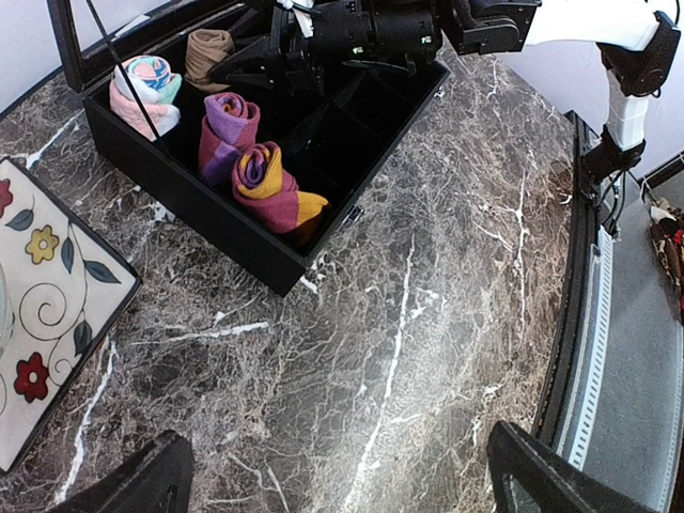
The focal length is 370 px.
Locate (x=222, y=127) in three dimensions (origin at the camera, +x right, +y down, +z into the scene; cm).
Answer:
(-8.2, -9.7, 25.3)

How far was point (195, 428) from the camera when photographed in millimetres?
253

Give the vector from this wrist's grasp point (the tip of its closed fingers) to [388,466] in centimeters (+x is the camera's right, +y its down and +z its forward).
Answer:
(4.7, 13.3, 19.8)

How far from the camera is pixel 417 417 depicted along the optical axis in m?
0.32

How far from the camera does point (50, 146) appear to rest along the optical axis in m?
0.29

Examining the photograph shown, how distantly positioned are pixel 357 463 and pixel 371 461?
0.044 ft

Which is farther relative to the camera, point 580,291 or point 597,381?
point 580,291

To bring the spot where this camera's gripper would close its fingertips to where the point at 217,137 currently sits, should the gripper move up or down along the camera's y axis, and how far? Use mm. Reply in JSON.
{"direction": "up", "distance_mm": 147}

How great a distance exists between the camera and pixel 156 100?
0.25 meters

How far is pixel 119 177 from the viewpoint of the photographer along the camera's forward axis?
30.5 cm

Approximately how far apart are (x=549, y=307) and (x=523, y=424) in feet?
0.54

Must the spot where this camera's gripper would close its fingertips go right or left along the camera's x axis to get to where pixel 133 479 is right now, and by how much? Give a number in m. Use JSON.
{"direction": "left", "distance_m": 0.047}

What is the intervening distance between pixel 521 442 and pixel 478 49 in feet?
0.96

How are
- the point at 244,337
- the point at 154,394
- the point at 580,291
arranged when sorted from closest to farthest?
1. the point at 154,394
2. the point at 244,337
3. the point at 580,291

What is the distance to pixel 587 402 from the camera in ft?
1.29

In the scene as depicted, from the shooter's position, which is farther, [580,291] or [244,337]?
[580,291]

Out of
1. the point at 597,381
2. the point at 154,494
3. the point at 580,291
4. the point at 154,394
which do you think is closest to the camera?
the point at 154,494

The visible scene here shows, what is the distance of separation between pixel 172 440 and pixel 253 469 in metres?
0.21

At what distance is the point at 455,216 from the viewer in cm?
42.5

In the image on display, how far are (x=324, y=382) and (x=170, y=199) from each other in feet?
0.67

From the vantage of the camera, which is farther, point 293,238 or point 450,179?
point 450,179

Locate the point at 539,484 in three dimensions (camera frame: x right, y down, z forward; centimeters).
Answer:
(4.6, 5.1, 6.2)

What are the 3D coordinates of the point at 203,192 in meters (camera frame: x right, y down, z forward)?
(-0.093, -0.047, 0.249)

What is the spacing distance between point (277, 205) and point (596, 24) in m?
0.35

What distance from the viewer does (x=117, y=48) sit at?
0.822ft

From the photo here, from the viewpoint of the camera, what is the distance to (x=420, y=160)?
44.0cm

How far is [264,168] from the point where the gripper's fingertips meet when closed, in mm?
207
